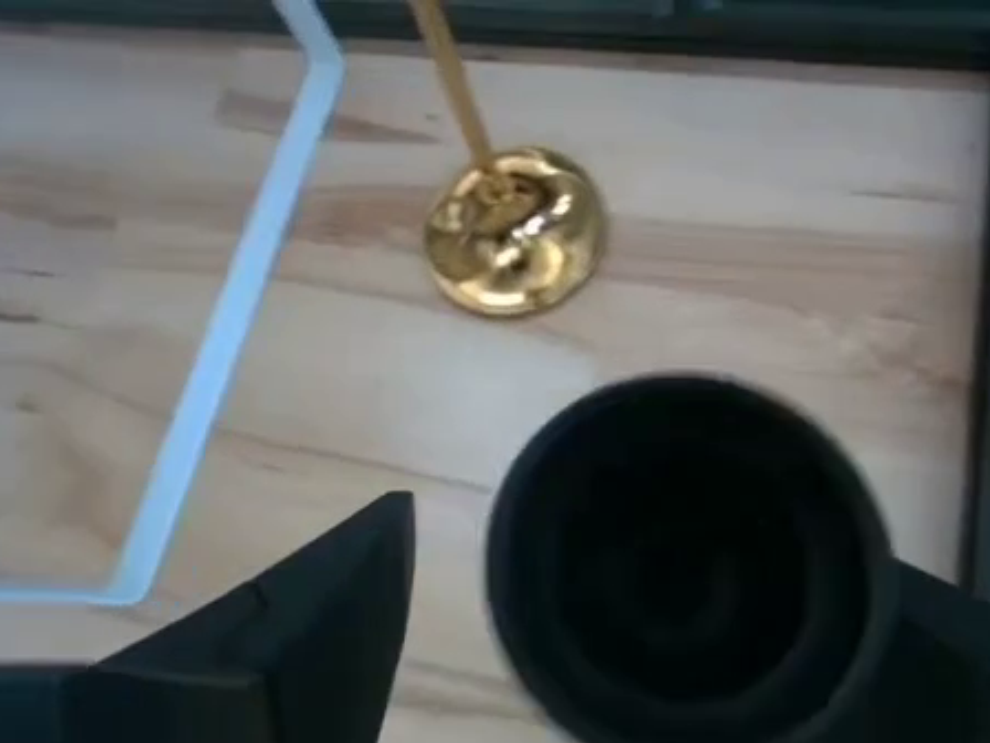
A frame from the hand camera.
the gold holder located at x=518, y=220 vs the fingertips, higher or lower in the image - higher
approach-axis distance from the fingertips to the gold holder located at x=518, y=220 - 16.5 cm
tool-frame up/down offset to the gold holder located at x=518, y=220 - up: 2.6 cm
